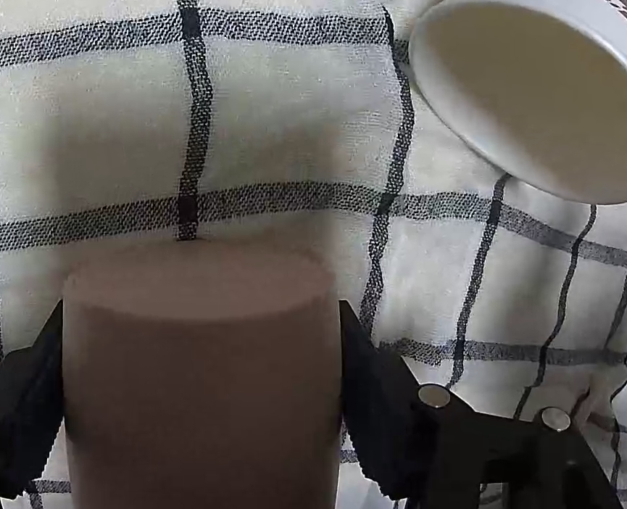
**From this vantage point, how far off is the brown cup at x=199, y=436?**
~7.6 cm

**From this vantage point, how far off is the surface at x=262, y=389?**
~8.1 cm

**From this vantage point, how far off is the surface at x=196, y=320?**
~7.6 cm

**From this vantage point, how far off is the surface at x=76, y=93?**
~9.8 cm

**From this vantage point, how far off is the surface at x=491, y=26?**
~8.1 cm

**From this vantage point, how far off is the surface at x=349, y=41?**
~11.4 cm

